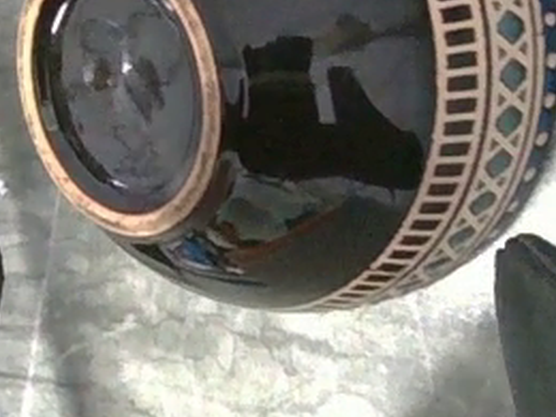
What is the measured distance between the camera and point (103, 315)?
0.279m

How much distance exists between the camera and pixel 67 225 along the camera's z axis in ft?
0.920

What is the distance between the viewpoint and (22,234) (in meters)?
0.297

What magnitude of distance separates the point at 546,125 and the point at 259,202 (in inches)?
2.23

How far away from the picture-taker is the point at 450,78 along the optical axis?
0.151 metres

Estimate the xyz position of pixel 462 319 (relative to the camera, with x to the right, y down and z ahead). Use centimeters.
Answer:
(3.9, 2.3, 19.8)

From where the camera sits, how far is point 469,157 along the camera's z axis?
0.519 ft

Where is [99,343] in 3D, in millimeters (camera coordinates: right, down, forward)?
(-54, 40, 283)

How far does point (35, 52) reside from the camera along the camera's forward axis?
17.1cm

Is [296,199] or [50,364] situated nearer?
[296,199]

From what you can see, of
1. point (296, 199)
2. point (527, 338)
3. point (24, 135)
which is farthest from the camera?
point (24, 135)

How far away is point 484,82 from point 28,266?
0.619 ft

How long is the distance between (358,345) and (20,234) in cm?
13.0

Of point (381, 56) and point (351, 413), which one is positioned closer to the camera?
point (381, 56)

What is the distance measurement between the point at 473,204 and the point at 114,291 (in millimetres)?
138

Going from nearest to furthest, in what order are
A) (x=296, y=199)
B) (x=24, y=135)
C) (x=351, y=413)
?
(x=296, y=199), (x=351, y=413), (x=24, y=135)

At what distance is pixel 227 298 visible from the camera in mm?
185

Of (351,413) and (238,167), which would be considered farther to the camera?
(351,413)

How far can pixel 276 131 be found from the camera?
148 millimetres

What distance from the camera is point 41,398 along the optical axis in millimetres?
312

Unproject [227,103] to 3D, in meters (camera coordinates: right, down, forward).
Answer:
(-0.008, -0.016, 0.144)

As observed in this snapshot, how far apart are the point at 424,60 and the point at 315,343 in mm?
98

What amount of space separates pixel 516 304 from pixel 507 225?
4.9 centimetres
